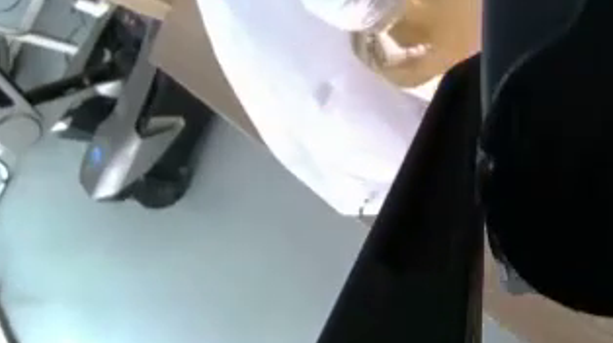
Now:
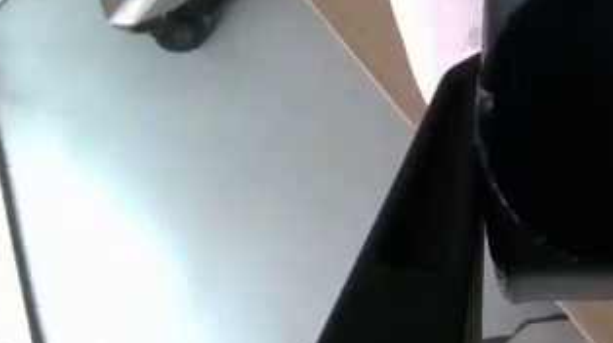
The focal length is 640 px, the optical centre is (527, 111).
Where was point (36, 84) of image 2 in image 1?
[39, 279]
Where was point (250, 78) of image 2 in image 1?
[235, 213]
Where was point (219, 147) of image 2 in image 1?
[222, 284]
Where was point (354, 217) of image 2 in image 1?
hidden
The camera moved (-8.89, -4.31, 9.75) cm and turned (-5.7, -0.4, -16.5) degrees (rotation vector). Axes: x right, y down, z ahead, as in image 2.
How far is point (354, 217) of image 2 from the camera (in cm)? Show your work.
Match in image 1: hidden, so can't triangulate
Depth ≈ 134.8 cm
